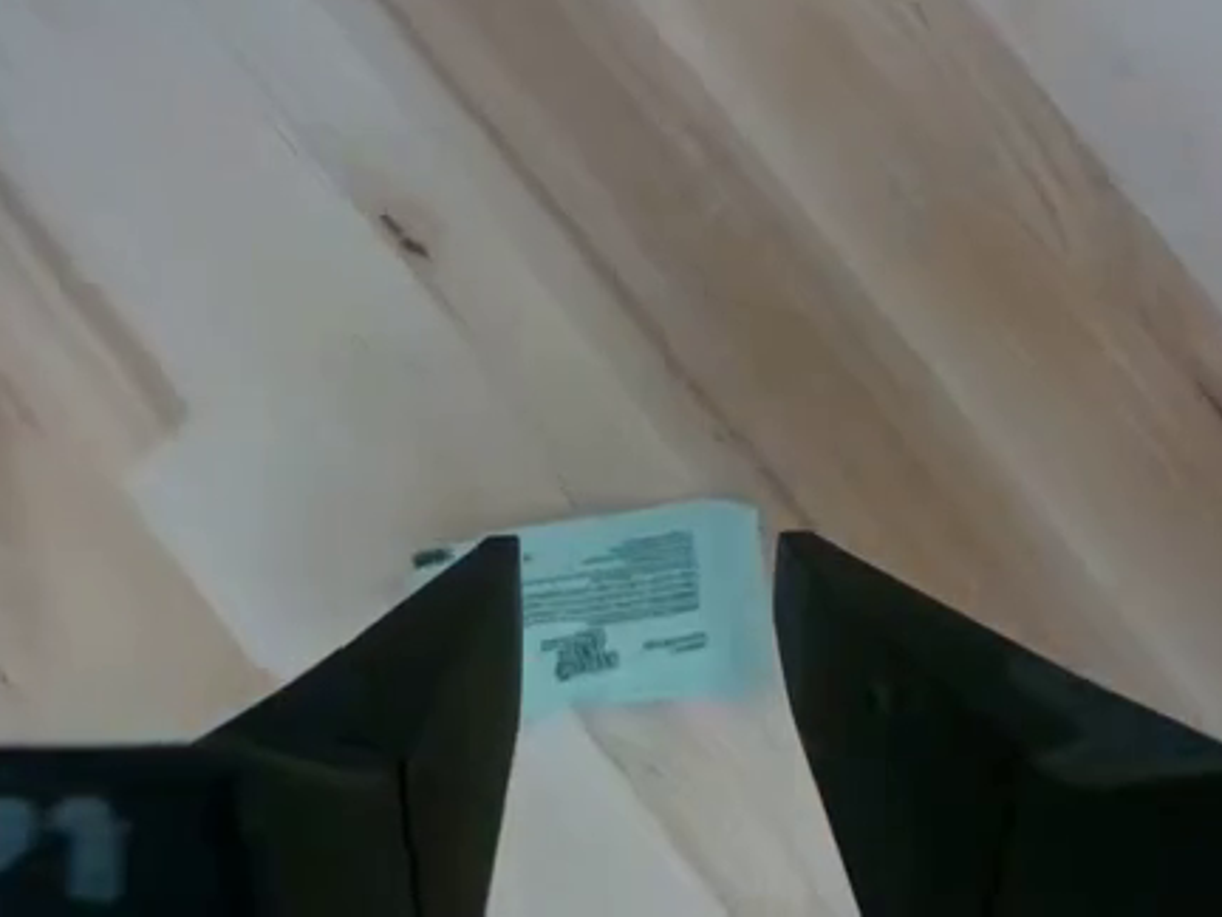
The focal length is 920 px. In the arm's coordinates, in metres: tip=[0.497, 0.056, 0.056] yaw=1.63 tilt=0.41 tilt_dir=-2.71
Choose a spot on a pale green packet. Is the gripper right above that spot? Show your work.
Pale green packet: pixel (646, 592)
Where the gripper would land: (681, 534)
Offset right in the picture ≈ -0.006 m
Offset up in the picture ≈ -0.011 m
Picture right, in the arm's axes = (cos(yaw), sin(yaw)) = (cos(1.63), sin(1.63)) = (-0.059, 0.998)
Picture up, in the arm's axes = (-sin(yaw), cos(yaw)) = (-0.998, -0.059)
Move = offset right × picture right + offset up × picture up = -0.006 × (-0.059, 0.998) + (-0.011) × (-0.998, -0.059) = (0.011, -0.005) m
Target = tip + move = (0.497, 0.056) + (0.011, -0.005) = (0.508, 0.051) m
Length of the move = √(0.011² + (-0.005)²) = 0.012 m
Lined up (within 0.02 m)? 0.012 < 0.02, so yes
